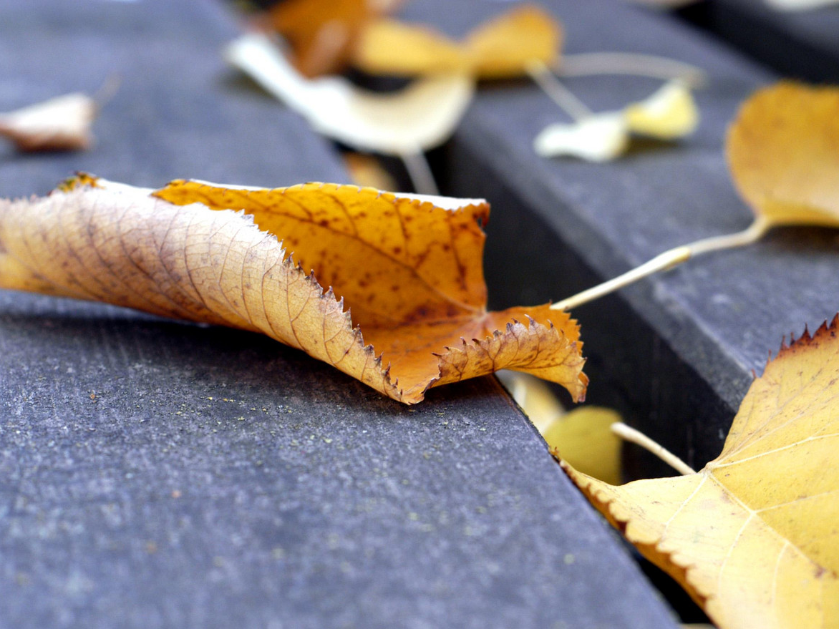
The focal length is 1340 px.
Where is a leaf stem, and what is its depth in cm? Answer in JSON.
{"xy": [667, 262], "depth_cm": 16.9}
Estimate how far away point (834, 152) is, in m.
0.20
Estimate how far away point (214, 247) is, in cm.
14.7
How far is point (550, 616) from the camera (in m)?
0.12
